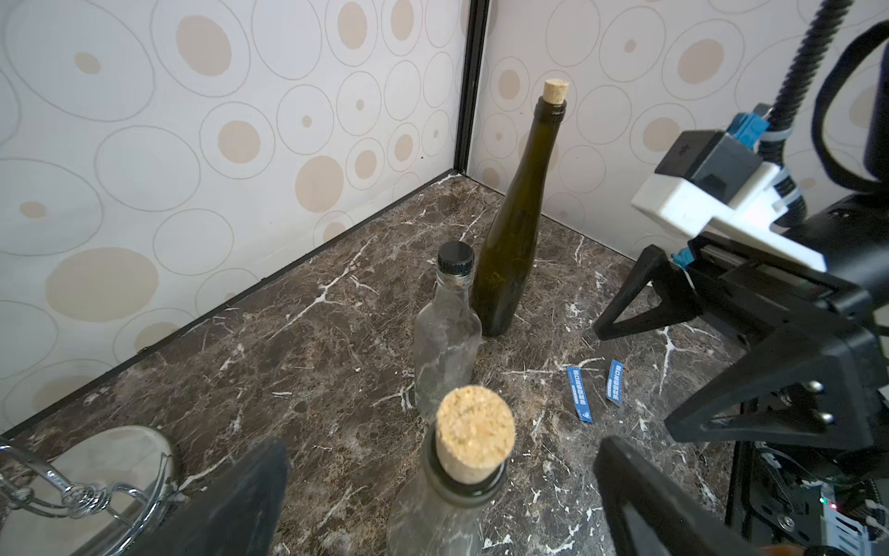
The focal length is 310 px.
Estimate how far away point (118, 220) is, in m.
0.39
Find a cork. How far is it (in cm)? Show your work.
Pixel: (473, 420)
Edge pixels: (435, 435), (514, 435)
Size in pixels = 514 - 435 = 79 px
True size ≈ 2.2 cm
Depth = focal length * true size / size in pixels = 310 * 2.2 / 79 = 8.6 cm
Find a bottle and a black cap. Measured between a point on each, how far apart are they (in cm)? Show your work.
Bottle: pixel (446, 325), depth ≈ 27.9 cm
Black cap: pixel (455, 253), depth ≈ 23.9 cm
Gap in the image plane ≈ 5.8 cm
Depth gap = 27.9 - 23.9 = 4.0 cm
Total distance = sqrt(gap in the image plane^2 + depth gap^2) = sqrt(5.8^2 + 4.0^2) = 7.0 cm
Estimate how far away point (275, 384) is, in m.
0.44
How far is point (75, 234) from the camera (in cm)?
36.8
